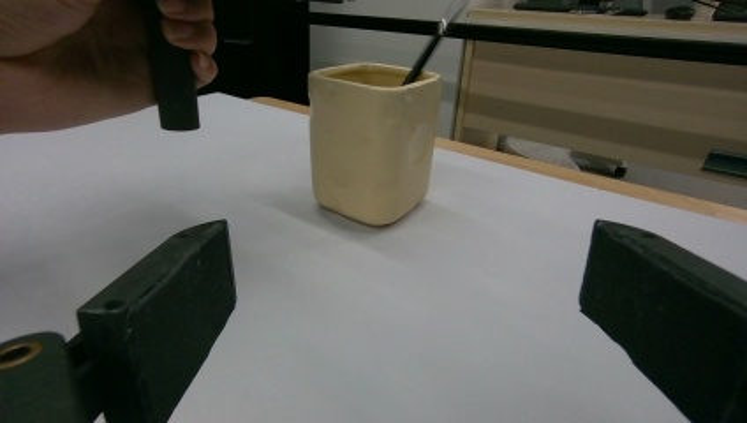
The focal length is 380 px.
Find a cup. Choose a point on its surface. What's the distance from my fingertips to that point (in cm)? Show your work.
Where the fingertips would meet: pixel (403, 233), depth ≈ 11.2 cm
Cup: pixel (374, 117), depth ≈ 25.4 cm
Forward = object depth − fingertip depth = 25.4 − 11.2 = 14.2 cm
Right of the fingertips ≈ -0.8 cm
Down from the fingertips ≈ -6.9 cm
Straight-line distance = √(forward² + right² + down²) = √(14.2² + (-0.8)² + (-6.9)²) = 15.8 cm
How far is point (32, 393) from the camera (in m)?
0.045
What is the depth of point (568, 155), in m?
1.889
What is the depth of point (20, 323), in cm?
20.7
